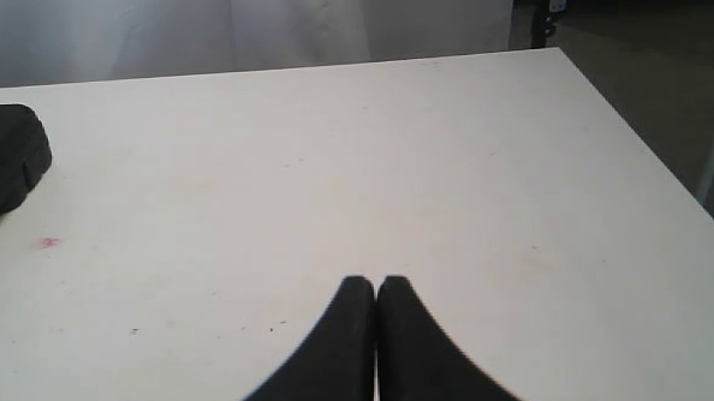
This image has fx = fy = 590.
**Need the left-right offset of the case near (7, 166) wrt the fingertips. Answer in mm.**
left by 270

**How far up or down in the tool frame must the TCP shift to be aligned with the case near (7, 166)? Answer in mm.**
down by 69

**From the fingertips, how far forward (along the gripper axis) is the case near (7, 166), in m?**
0.335

